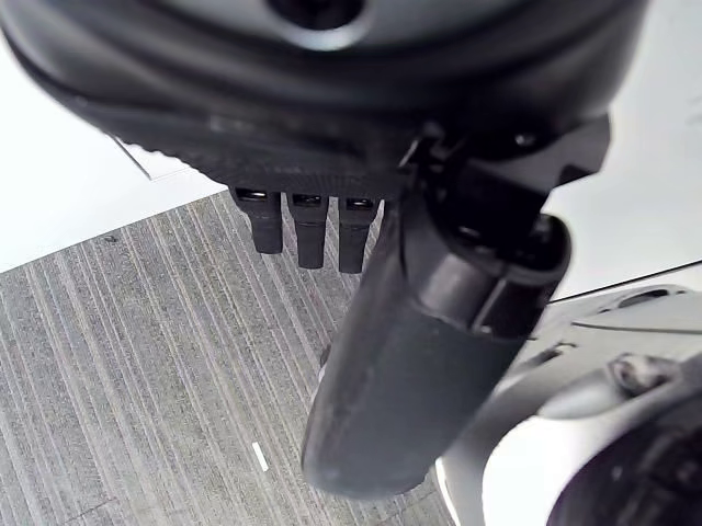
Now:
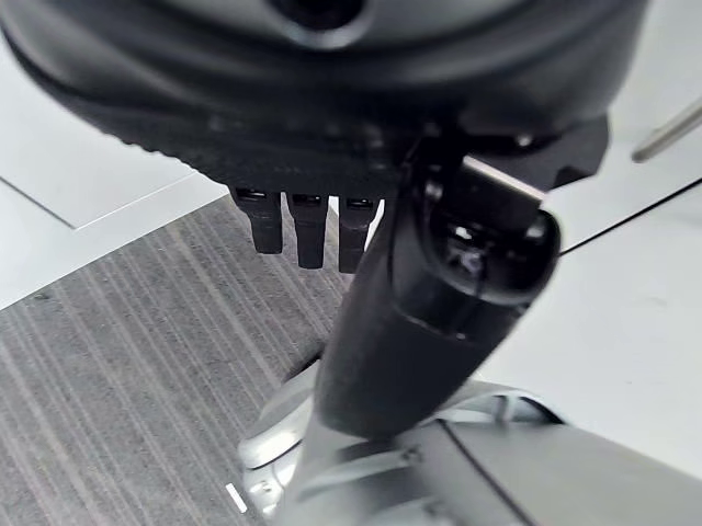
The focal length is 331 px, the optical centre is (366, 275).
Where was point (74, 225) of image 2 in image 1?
[151, 176]
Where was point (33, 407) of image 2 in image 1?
[89, 339]
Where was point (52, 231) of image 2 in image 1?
[131, 179]
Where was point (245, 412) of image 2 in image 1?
[279, 378]
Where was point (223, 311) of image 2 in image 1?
[272, 280]
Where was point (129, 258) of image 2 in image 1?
[194, 215]
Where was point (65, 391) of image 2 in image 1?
[120, 330]
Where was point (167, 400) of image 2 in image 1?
[210, 354]
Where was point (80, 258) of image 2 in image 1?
[150, 208]
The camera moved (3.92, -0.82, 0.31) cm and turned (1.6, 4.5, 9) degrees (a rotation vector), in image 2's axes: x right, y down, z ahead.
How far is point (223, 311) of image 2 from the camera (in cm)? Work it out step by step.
In image 1: (272, 280)
Lens distortion: small
Corrected for the turn = (272, 280) rotated by (-1.6, -4.5, -9) degrees = (246, 307)
Shift in x = 246 - 223 = 23 px
Pixels from centre = 246 - 366 = -120 px
Depth = (focal length * move right - pixels from centre * move ahead) / shift = (331 * 3.92 - (-120) * 0.31) / 23 = (1297.52 - (-37.2)) / 23 = 1334.72 / 23 = 58.0 cm
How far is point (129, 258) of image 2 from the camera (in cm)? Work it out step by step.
In image 1: (194, 215)
Lens distortion: small
Corrected for the turn = (194, 215) rotated by (-1.6, -4.5, -9) degrees = (153, 253)
Shift in x = 153 - 129 = 24 px
Pixels from centre = 153 - 366 = -213 px
Depth = (focal length * move right - pixels from centre * move ahead) / shift = (331 * 3.92 - (-213) * 0.31) / 24 = (1297.52 - (-66.03)) / 24 = 1363.55 / 24 = 56.8 cm
